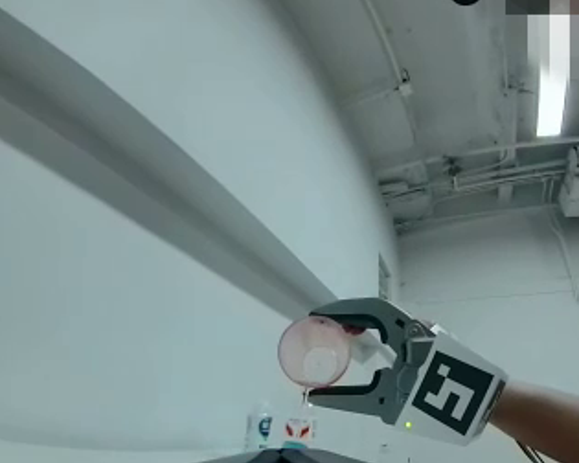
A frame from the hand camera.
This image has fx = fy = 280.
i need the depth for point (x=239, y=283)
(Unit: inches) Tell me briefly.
In this image, the depth of point (x=239, y=283) is roughly 39.5 inches.
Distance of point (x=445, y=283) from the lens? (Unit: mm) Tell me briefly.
Point (x=445, y=283) has a depth from the camera of 2632 millimeters.
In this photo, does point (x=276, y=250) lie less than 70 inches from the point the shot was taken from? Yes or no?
yes
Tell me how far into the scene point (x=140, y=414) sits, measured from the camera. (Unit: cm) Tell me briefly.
Point (x=140, y=414) sits 53.7 centimeters from the camera.
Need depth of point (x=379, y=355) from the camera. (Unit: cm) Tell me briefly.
Point (x=379, y=355) has a depth from the camera of 208.9 centimeters.
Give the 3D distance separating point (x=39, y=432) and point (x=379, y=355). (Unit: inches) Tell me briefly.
distance from point (x=39, y=432) to point (x=379, y=355) is roughly 89.1 inches
